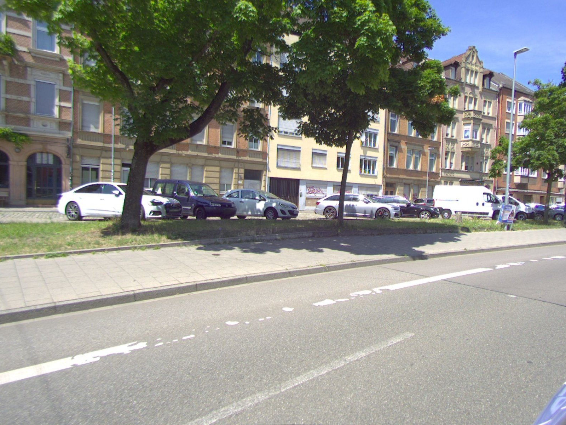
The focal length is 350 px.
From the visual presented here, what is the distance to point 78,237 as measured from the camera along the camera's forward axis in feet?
28.2

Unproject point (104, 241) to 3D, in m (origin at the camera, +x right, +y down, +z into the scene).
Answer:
(-4.16, 0.66, 8.34)

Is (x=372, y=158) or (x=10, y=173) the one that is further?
(x=372, y=158)

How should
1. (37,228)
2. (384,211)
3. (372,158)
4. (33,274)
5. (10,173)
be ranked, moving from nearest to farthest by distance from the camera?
(33,274) < (37,228) < (384,211) < (10,173) < (372,158)

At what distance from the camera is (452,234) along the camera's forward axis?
13.9 meters

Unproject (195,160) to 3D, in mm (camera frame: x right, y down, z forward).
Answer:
(-6533, -3751, 26582)

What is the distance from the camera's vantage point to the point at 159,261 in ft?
23.5

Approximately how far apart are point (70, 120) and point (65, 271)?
65.5 feet

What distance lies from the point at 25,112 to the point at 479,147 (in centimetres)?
4480

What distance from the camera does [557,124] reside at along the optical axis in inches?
750

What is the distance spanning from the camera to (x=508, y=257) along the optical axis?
999cm

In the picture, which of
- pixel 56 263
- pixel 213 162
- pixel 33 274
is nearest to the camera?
pixel 33 274

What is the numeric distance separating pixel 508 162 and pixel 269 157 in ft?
56.7

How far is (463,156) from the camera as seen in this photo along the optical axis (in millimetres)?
42896

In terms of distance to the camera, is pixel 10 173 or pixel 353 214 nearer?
pixel 353 214

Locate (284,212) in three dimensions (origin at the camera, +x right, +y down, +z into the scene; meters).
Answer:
(0.10, 0.00, 15.52)

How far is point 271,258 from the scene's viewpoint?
805 cm

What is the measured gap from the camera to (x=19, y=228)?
365 inches

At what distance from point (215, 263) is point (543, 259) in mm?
9068

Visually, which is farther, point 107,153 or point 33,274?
point 107,153

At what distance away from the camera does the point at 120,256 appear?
7.38 metres

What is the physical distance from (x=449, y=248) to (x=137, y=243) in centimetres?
902

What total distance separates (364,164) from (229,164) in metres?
17.5
